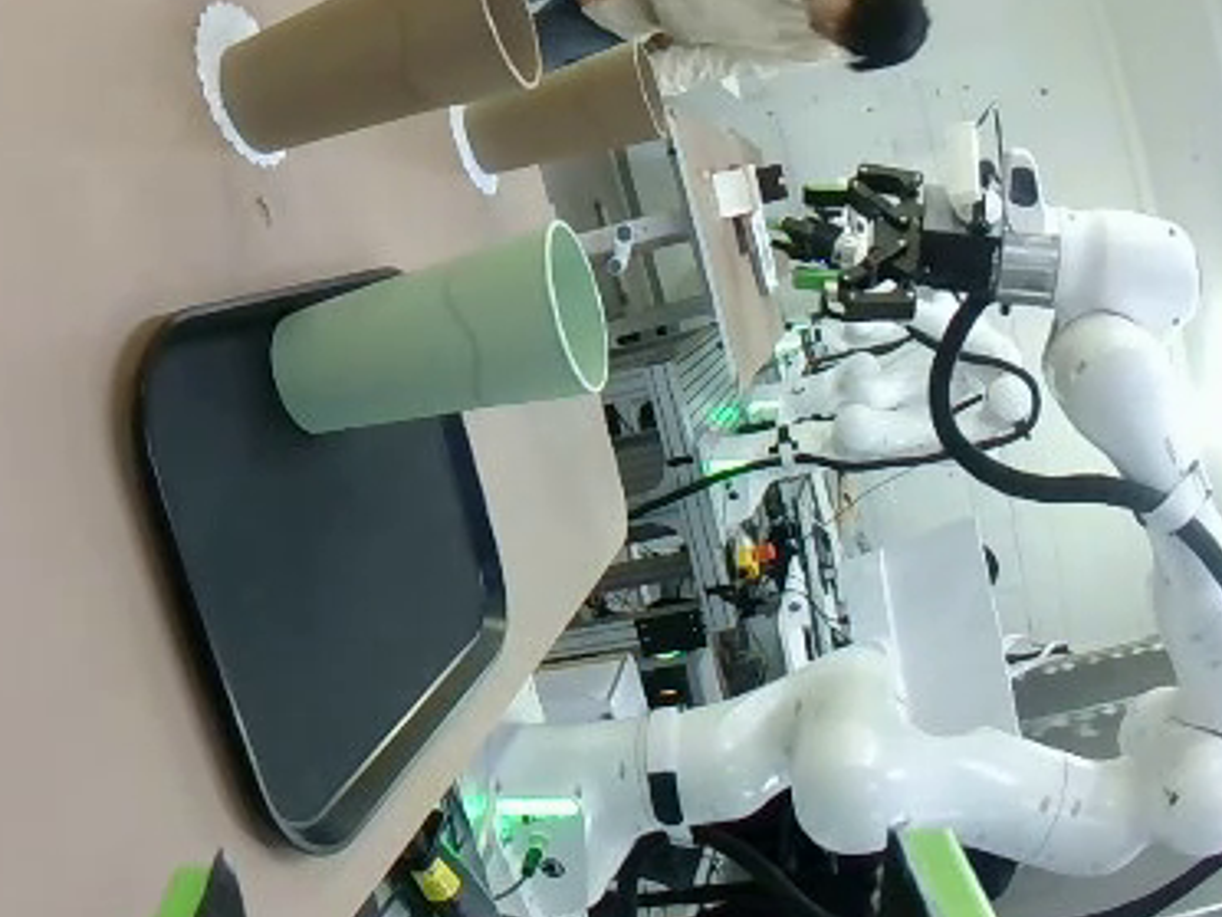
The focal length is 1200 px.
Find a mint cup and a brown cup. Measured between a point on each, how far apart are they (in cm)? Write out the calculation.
Mint cup: pixel (497, 327), depth ≈ 54.9 cm
Brown cup: pixel (431, 34), depth ≈ 55.9 cm
Offset across the image ≈ 14.9 cm
Depth offset = 55.9 - 54.9 = 1.0 cm
Distance = √(offset across the image² + depth offset²) = √(14.9² + 1.0²) = 14.9 cm
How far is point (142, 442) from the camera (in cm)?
48.0
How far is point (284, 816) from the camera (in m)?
0.529
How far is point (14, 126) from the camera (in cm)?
44.6
